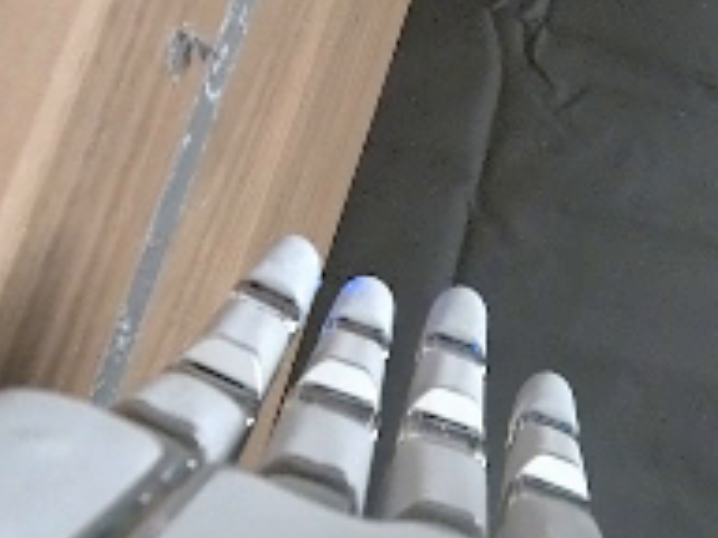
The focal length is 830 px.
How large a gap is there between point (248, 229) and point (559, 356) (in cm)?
24.0

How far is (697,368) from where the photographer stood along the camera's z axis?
0.505 m

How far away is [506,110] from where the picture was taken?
1.802ft

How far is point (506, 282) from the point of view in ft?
1.729

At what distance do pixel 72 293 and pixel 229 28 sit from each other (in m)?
0.100

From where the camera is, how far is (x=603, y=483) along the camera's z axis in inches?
19.61

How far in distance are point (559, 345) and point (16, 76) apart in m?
0.392

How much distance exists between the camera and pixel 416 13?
22.40 inches

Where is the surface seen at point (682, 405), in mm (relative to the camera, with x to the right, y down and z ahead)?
(209, 81, 502)

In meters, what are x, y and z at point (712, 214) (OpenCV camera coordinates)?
(0.235, -0.034, 0.521)

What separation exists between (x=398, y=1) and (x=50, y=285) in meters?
0.358

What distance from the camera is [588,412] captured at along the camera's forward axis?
1.661 feet

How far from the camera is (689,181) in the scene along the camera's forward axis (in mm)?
527

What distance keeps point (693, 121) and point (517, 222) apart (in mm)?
136

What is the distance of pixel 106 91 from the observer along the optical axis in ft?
0.729

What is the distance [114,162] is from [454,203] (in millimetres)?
330

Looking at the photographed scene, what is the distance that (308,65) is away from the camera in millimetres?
381

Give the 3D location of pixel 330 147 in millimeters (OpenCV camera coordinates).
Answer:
(-11, -59, 461)
